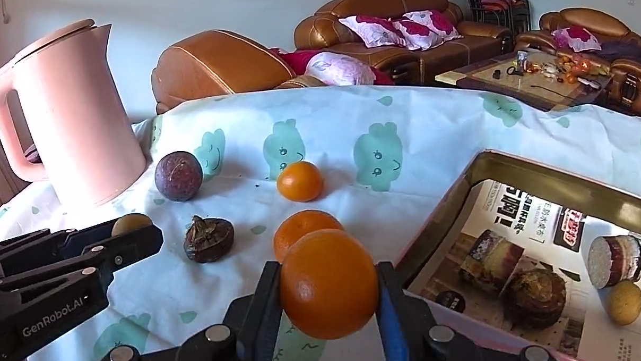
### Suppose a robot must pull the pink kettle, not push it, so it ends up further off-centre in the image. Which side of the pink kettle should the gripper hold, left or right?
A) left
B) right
A

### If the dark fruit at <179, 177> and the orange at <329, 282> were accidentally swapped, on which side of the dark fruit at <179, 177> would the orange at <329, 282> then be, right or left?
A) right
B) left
B

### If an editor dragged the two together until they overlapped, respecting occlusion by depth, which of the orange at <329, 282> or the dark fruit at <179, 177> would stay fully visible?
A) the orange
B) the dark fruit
A

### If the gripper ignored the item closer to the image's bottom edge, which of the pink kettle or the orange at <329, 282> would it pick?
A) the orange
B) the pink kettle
B

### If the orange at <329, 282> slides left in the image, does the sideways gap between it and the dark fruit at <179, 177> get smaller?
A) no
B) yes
B

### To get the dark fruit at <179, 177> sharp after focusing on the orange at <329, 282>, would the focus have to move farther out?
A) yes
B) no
A

